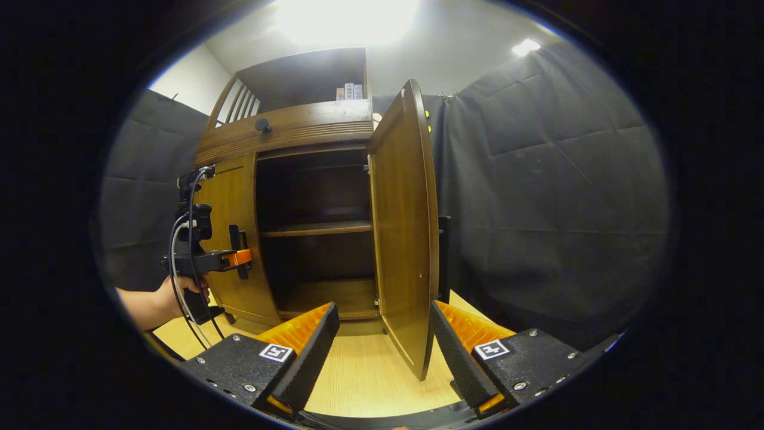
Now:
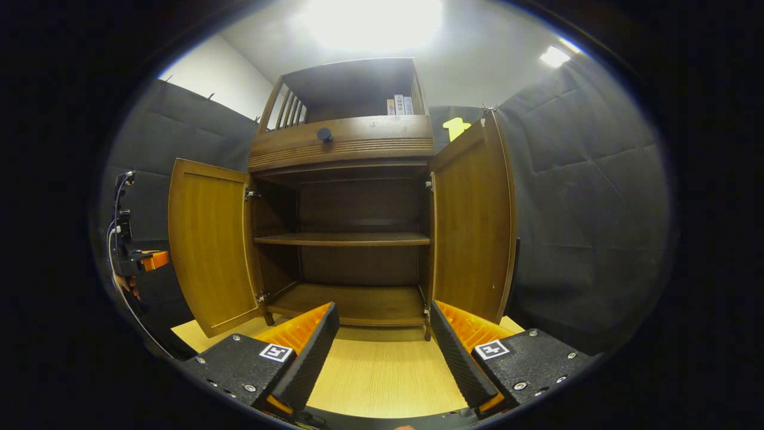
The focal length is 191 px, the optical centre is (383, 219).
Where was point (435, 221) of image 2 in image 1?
[372, 205]
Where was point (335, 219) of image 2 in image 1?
[284, 211]
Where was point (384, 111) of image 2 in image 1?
[334, 100]
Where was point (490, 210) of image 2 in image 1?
[411, 186]
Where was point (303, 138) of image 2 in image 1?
[244, 130]
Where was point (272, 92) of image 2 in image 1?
[225, 88]
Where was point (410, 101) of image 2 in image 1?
[360, 89]
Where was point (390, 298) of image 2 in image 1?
[344, 289]
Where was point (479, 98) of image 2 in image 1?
[439, 86]
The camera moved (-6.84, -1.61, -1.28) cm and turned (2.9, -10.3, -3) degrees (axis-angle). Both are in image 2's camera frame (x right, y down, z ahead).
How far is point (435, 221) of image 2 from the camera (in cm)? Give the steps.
Match in image 1: (372, 205)
Lens distortion: small
With the camera's turn undone = (372, 205) rotated by (-2.9, 10.3, 3) degrees = (407, 215)
Shift in x = 407 − 435 = -28 px
Pixels from centre = 407 − 383 = 24 px
Depth = (focal length × move right − pixels from centre × move ahead) ÷ shift = (191 × (-6.84) − 24 × (-1.28)) ÷ (-28) = (-1306.44 − (-30.72)) ÷ (-28) = -1275.72 ÷ (-28) = 45.6 cm
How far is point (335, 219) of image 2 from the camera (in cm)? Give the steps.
Match in image 1: (284, 211)
Lens distortion: too large to triangulate
Estimated depth ≈ 79.2 cm
